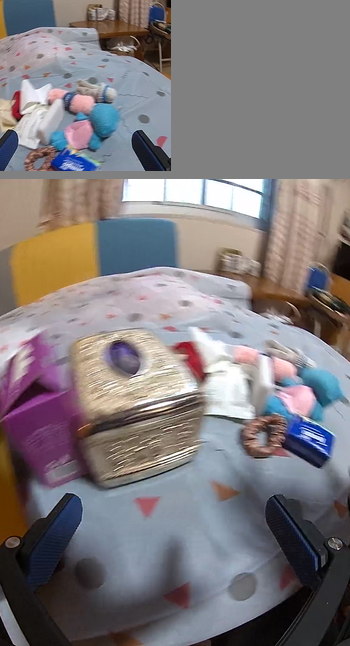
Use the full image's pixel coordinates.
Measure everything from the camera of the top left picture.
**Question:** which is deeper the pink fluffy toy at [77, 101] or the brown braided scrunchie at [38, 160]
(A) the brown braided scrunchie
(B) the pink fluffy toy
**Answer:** B

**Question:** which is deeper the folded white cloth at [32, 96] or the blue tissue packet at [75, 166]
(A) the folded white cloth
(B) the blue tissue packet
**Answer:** A

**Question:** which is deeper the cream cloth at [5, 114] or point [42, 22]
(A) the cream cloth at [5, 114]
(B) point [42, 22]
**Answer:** B

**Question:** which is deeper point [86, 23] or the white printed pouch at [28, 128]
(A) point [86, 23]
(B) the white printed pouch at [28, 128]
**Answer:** A

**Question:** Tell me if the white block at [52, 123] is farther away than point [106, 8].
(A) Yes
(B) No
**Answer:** B

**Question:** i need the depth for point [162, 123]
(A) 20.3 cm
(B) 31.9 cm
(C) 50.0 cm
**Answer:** B

